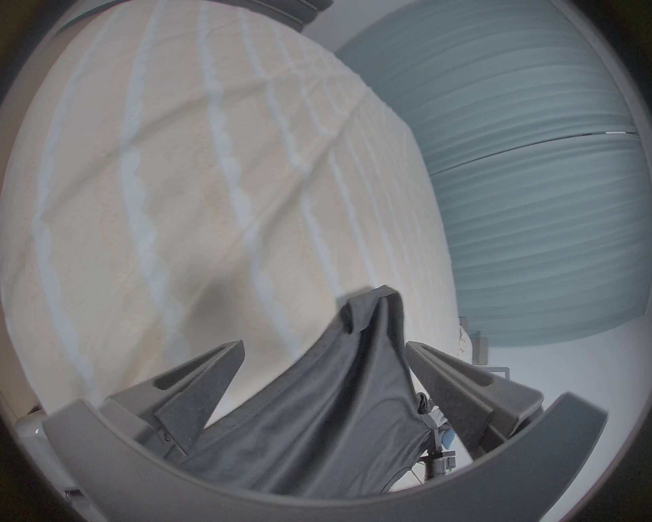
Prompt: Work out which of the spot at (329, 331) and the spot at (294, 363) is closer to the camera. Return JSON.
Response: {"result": "spot at (294, 363)"}

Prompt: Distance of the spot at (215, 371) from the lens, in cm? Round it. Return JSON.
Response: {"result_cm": 6}

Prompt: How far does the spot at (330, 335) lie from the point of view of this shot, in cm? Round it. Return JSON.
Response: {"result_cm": 17}

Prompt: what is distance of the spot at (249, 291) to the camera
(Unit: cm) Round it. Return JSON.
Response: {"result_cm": 13}

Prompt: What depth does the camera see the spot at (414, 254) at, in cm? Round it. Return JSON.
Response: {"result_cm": 41}

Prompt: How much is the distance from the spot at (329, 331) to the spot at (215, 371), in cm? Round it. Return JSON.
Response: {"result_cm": 12}

